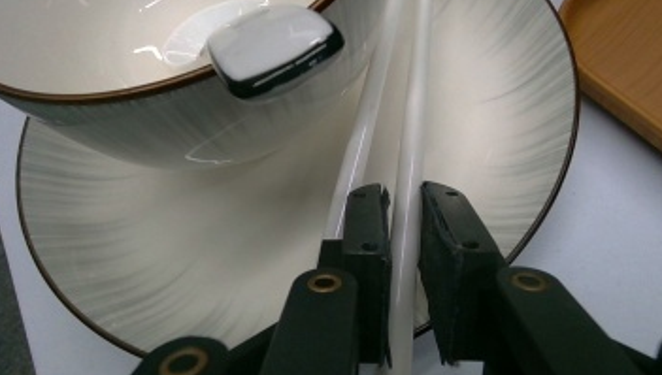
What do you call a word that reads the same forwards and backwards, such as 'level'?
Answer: A word that reads the same forwards and backwards is called a palindrome.
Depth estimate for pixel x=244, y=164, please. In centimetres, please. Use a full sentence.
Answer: The range from the camera to pixel x=244, y=164 is 15.0cm.
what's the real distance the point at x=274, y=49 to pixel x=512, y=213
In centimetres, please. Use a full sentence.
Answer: The real-world distance between the point at x=274, y=49 and pixel x=512, y=213 is approximately 7.9cm.
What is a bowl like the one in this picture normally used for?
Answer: It is normally used for holding and serving food such as soup, rice or noodles.
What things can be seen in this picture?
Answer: There is a bowl, a plate, two thin white sticks, a white object with a dark edge on the bowl's rim, part of a brown tray or board, and the black gripper.
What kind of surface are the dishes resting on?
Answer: A plain white surface
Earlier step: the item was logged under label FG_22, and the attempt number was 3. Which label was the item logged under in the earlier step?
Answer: The item was logged under label FG_22.
